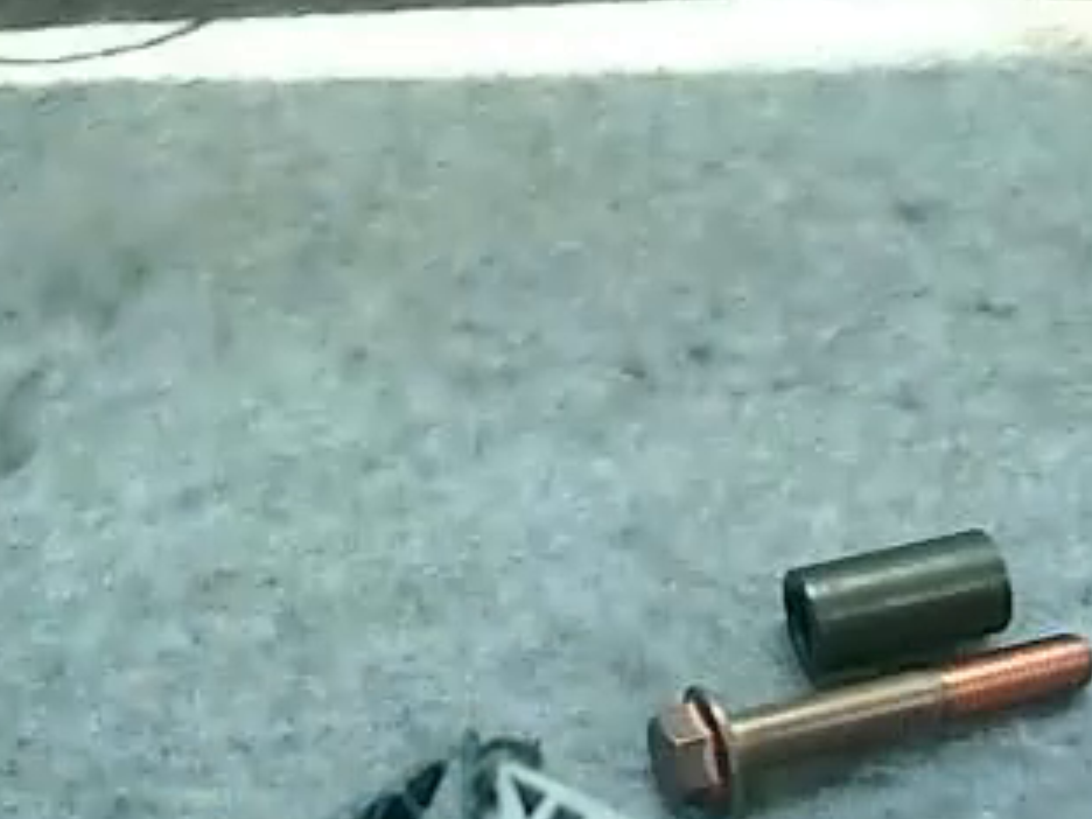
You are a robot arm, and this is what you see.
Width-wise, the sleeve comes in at 2.0 centimeters.
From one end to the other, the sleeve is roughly 3.7 centimeters.
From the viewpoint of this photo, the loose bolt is 25.0 centimeters away.
